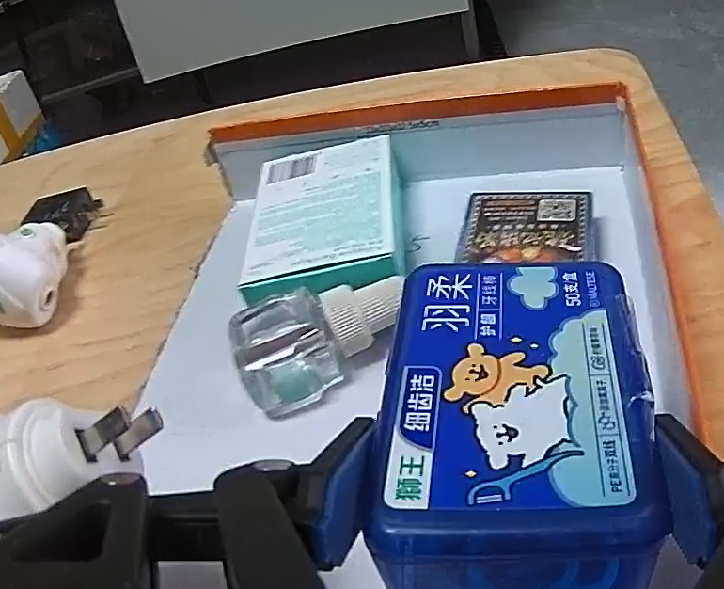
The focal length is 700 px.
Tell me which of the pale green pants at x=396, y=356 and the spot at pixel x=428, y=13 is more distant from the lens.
not found
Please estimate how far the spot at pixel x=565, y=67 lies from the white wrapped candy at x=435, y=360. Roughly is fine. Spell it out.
not in frame
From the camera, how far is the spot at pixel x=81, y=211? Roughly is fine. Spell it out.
forty-three centimetres
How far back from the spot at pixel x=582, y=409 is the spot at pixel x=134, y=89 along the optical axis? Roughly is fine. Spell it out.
one hundred forty-four centimetres
